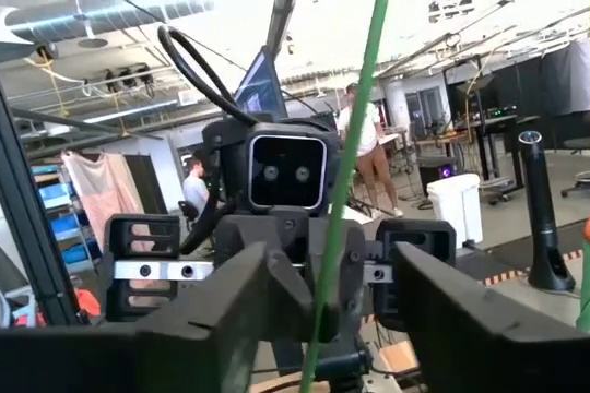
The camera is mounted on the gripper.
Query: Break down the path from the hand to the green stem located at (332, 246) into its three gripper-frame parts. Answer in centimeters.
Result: 0.0 centimetres to the right, 0.2 centimetres up and 0.3 centimetres forward, gripper frame.
